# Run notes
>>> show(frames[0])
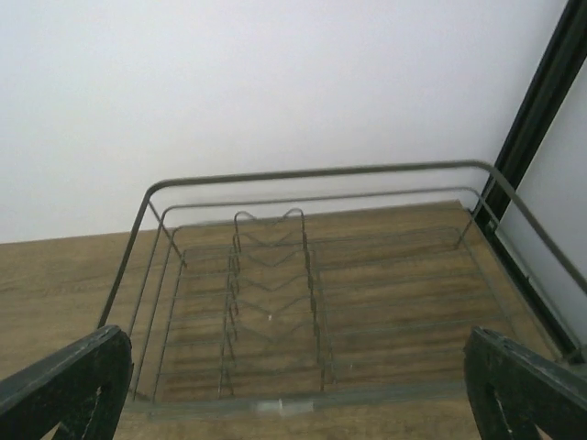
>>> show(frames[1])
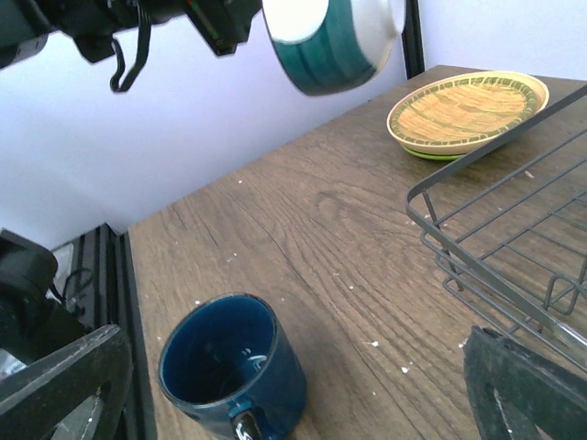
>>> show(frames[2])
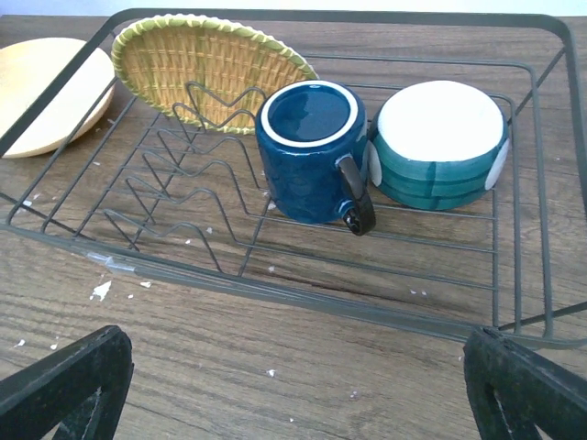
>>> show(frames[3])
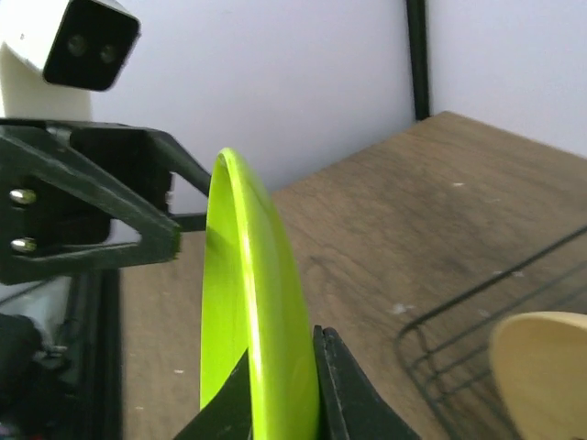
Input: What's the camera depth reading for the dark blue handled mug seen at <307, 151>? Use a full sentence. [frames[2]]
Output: The estimated depth of the dark blue handled mug seen at <307, 151> from the camera is 245 millimeters.
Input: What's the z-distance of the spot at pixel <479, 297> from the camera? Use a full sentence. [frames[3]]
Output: The camera sees the spot at pixel <479, 297> at a depth of 390 millimeters.
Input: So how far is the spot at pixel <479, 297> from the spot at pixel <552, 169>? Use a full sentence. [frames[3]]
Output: The spot at pixel <552, 169> lies at a distance from the spot at pixel <479, 297> of about 266 millimeters.
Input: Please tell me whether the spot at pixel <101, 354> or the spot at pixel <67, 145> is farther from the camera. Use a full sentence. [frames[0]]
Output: As for the spot at pixel <101, 354> and the spot at pixel <67, 145>, the farther away is the spot at pixel <67, 145>.
